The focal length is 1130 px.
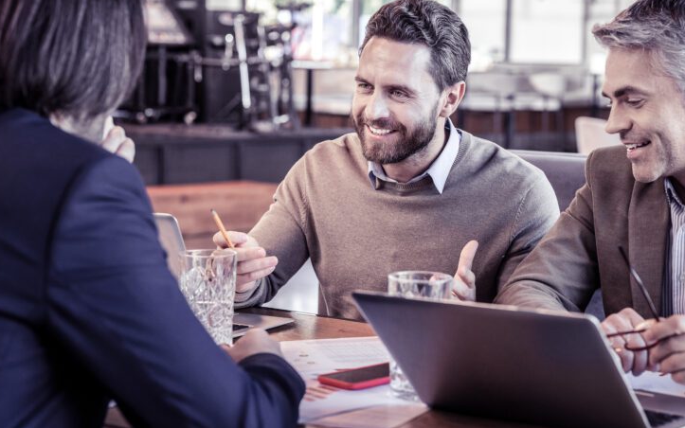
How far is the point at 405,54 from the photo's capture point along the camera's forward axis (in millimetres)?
2412

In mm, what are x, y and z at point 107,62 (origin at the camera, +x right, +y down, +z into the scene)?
(-266, -172, 1294)

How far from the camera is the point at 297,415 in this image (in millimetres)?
1370

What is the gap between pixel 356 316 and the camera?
2.48 m

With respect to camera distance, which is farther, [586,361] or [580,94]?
[580,94]

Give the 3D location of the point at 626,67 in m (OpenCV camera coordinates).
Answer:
(0.50, -0.26, 1.96)

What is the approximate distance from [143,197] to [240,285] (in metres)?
0.89

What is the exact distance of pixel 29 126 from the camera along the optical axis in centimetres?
126

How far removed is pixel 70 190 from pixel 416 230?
1.30 meters

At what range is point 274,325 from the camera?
6.69 feet

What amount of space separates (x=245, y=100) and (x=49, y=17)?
31.3 feet

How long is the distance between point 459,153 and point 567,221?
371mm

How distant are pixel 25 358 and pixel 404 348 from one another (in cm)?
48

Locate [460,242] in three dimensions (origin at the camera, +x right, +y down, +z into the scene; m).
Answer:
(0.25, 0.06, 2.38)

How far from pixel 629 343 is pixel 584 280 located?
60 centimetres

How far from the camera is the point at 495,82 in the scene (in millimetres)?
12603

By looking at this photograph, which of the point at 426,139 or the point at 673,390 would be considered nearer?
the point at 673,390

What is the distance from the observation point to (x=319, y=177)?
2.56m

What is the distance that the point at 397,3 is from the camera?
2.46 metres

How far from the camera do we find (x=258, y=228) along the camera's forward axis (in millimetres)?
2576

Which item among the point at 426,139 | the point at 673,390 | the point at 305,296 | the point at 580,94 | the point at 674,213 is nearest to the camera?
the point at 673,390

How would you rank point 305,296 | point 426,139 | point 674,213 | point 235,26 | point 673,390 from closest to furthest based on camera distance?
point 673,390
point 674,213
point 426,139
point 305,296
point 235,26

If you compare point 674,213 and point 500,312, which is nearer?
point 500,312
